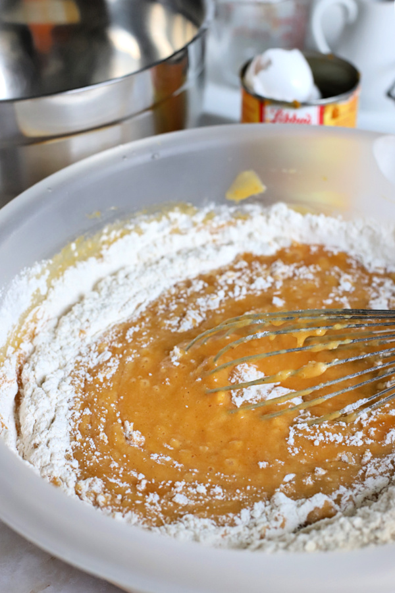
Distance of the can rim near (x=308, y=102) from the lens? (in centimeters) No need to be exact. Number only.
56

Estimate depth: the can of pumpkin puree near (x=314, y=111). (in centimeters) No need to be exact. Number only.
56

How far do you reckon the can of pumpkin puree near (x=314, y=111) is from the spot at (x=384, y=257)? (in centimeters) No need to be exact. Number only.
10

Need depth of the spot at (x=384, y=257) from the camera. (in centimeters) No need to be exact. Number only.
56

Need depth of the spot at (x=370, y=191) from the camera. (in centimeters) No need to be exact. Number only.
56

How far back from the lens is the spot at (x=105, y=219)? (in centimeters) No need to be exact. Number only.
55

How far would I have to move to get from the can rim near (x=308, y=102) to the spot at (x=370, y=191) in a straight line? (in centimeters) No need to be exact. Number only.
7

